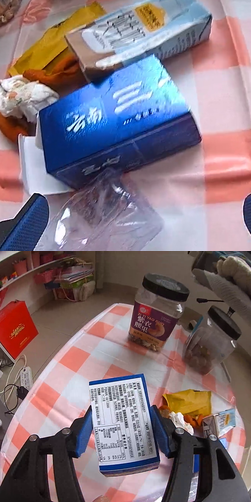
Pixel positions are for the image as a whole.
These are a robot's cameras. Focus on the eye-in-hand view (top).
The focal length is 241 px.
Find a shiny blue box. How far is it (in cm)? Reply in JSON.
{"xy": [120, 125], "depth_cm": 15.6}
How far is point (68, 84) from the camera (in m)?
0.214
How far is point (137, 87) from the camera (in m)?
0.164
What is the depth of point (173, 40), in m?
0.187
